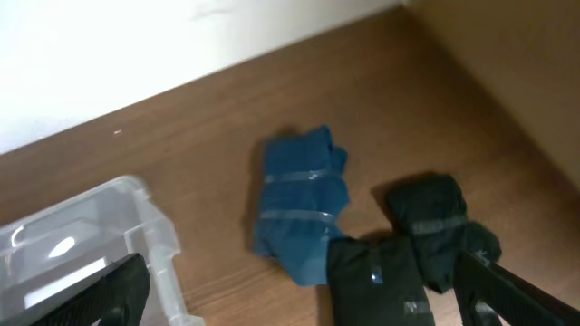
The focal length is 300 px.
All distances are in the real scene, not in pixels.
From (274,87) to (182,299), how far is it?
1.352ft

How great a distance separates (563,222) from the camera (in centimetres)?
45.9

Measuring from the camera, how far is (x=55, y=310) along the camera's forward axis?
6.1cm

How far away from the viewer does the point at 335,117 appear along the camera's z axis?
0.561 metres

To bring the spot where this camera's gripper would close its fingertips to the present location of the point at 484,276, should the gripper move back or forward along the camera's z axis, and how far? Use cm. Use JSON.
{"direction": "back", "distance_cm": 2.3}

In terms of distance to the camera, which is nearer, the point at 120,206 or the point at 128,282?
the point at 128,282

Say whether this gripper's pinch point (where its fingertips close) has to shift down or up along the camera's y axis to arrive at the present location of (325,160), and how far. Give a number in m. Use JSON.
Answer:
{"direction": "up", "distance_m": 0.037}

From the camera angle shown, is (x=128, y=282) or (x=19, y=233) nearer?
(x=128, y=282)

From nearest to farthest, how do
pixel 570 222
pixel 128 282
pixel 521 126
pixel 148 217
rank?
1. pixel 128 282
2. pixel 148 217
3. pixel 570 222
4. pixel 521 126

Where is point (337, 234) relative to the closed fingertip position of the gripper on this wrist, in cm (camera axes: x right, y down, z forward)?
(7.5, 7.3, 34.2)

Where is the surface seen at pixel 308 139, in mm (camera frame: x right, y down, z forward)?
(33, -34, 459)

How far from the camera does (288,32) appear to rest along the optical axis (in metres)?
0.615

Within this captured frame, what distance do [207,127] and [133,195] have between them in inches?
8.44

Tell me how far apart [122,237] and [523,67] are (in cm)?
73.2

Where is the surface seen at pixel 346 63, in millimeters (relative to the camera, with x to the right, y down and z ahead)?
(124, -206, 616)

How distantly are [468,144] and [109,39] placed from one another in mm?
639

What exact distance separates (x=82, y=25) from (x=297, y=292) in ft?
1.687

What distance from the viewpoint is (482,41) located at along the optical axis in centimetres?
54.9

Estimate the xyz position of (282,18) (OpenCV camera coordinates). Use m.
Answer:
(-0.010, -0.283, 0.579)

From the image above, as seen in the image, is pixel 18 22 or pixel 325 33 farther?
pixel 325 33

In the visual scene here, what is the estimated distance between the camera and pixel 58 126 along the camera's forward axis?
0.570 meters

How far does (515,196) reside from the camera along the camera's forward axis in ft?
1.575

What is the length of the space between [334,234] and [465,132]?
12.54 inches

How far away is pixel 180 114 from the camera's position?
58.0 centimetres

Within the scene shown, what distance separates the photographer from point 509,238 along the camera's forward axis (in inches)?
17.83

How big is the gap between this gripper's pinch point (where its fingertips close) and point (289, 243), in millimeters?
327

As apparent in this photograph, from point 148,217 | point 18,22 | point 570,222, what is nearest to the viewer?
point 148,217
